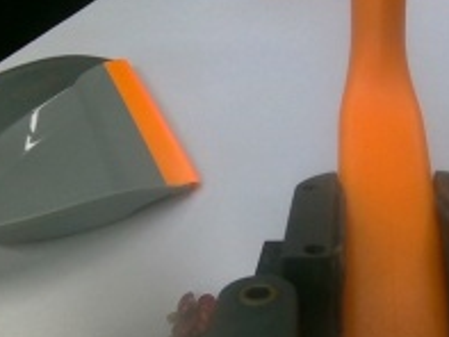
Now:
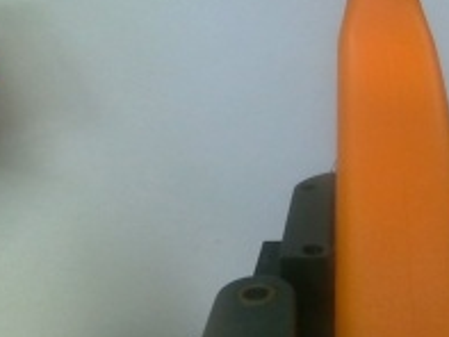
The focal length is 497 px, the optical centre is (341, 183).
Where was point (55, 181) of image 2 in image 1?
[228, 253]
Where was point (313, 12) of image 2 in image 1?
out of view
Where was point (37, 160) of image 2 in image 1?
[207, 230]
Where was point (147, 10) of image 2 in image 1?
[287, 63]
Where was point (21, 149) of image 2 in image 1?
[190, 218]
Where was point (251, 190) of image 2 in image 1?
hidden
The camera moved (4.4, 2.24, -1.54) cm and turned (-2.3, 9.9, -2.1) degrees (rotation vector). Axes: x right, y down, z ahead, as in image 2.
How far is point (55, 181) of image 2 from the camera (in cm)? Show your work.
In image 1: (228, 253)
Lens distortion: small
Corrected for the turn = (228, 253) rotated by (2.3, -9.9, 2.1) degrees = (131, 230)
Parallax in x = 131 - 55 = 76 px
Pixels from centre = 131 - 341 = -210 px
Depth = (focal length * move right - pixels from centre * move ahead) / parallax = (497 * 4.4 - (-210) * (-1.54)) / 76 = (2186.8 - 323.4) / 76 = 1863.4 / 76 = 24.5 cm
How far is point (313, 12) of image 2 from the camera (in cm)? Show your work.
In image 1: out of view, so can't triangulate
Depth ≈ 33.2 cm
